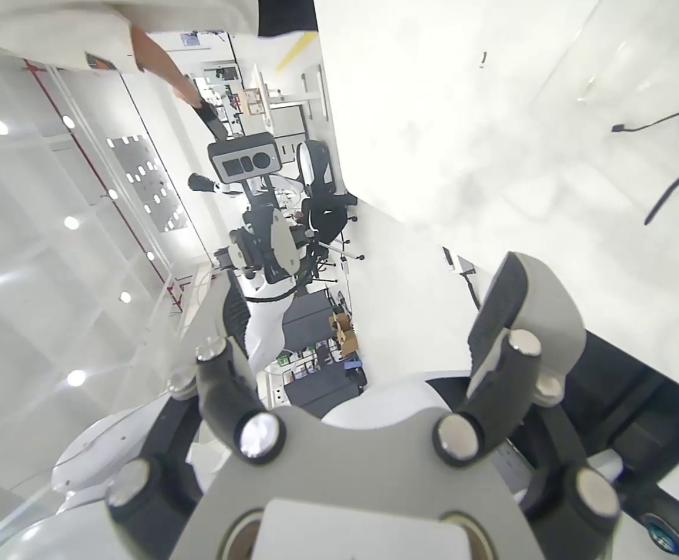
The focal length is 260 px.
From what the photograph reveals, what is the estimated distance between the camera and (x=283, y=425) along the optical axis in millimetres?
67

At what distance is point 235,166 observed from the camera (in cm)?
27.3

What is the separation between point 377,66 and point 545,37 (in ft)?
0.847

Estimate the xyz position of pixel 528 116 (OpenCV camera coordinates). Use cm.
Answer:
(15.2, -13.1, 18.2)

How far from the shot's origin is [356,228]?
288.5 cm

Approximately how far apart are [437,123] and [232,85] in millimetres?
6492

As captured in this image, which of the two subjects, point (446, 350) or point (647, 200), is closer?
point (647, 200)

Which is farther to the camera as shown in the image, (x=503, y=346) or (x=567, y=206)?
(x=567, y=206)

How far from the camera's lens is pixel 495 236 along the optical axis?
259 mm

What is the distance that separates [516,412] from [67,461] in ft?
2.017

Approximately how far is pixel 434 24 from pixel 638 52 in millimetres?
191

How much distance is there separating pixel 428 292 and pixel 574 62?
1.777m

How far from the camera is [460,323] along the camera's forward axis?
5.121 ft

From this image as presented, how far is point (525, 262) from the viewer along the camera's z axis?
0.272 feet

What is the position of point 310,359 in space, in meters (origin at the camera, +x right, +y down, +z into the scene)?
(-0.481, 1.388, 4.983)

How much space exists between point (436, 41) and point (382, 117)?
5.92 inches

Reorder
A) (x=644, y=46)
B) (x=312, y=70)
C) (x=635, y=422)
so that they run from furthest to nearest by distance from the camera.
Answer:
1. (x=312, y=70)
2. (x=635, y=422)
3. (x=644, y=46)

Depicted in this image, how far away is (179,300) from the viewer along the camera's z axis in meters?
6.882

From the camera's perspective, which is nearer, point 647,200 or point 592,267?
point 647,200

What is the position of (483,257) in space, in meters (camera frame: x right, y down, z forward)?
(0.169, -0.028, 0.287)

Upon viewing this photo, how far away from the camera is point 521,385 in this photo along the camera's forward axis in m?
0.065

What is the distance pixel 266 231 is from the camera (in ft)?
0.722

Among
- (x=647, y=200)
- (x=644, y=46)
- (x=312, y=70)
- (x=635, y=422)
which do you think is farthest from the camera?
(x=312, y=70)
